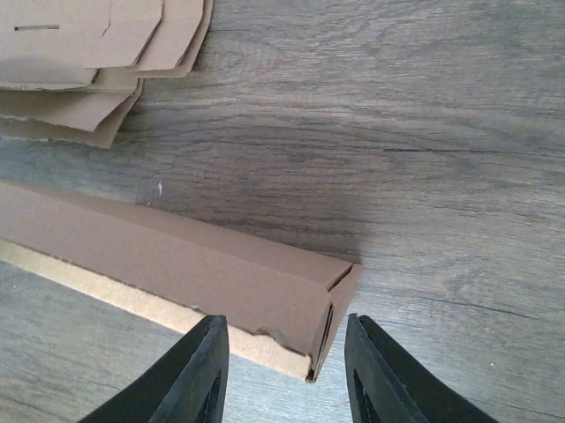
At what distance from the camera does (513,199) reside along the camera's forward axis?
0.23m

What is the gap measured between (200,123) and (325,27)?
0.417 ft

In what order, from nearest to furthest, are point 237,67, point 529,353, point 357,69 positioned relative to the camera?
point 529,353 < point 357,69 < point 237,67

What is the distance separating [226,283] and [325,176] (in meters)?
0.15

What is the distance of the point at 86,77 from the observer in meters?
0.31

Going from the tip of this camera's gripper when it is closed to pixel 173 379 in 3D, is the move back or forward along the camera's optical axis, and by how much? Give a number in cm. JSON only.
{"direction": "back", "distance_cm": 3.4}

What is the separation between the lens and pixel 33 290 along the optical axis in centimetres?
33.3

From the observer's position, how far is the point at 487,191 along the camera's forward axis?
9.05 inches

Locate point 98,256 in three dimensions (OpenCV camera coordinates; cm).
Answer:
(-7.7, 1.9, 14.4)

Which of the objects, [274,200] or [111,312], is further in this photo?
[111,312]

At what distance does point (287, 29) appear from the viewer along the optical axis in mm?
278

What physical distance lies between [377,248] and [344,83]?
127 millimetres

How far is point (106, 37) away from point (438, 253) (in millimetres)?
335

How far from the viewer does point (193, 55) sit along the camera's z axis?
0.28 meters

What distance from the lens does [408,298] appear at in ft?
0.79

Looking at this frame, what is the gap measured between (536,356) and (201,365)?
0.24 meters

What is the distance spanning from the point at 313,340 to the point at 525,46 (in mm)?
248

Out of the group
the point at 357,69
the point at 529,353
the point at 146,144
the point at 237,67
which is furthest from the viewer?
the point at 146,144

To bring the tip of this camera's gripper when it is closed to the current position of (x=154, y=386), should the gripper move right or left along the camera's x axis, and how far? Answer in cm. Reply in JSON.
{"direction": "left", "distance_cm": 2.3}

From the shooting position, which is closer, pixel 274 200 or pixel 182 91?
pixel 274 200

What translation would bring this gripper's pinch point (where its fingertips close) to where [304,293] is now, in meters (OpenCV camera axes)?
(0.007, -0.005, 0.027)

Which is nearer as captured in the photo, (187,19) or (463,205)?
(463,205)

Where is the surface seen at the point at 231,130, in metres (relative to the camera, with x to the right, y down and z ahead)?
(-0.041, -0.067, 0.285)

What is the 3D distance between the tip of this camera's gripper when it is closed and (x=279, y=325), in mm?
18

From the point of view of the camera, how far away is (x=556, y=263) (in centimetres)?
21.6

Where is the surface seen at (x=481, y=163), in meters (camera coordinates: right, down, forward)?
(0.136, -0.033, 0.232)

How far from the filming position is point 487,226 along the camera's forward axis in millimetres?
228
